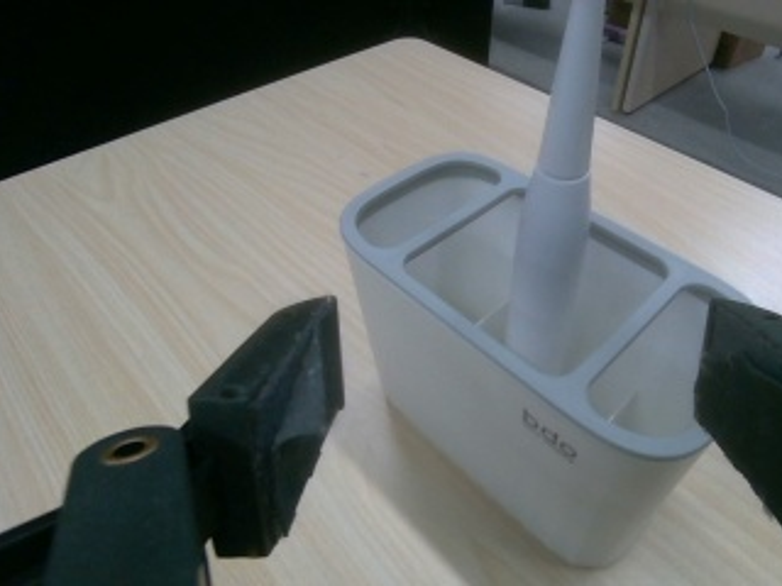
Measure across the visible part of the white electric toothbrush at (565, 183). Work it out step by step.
True span ~ 1.7 cm
Edge pixels: (532, 178), (589, 188)
Apparent span = sqrt((589 - 532)**2 + (188 - 178)**2) = 58 px
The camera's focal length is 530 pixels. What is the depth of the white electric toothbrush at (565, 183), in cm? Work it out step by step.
Distance from the camera = focal length * true span / apparent span = 530 * 1.7 / 58 = 15.5 cm
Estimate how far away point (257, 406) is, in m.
0.066
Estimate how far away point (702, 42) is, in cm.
185.3
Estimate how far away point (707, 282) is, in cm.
17.8
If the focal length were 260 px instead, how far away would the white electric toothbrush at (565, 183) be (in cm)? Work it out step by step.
Distance from the camera = focal length * true span / apparent span = 260 * 1.7 / 58 = 7.6 cm
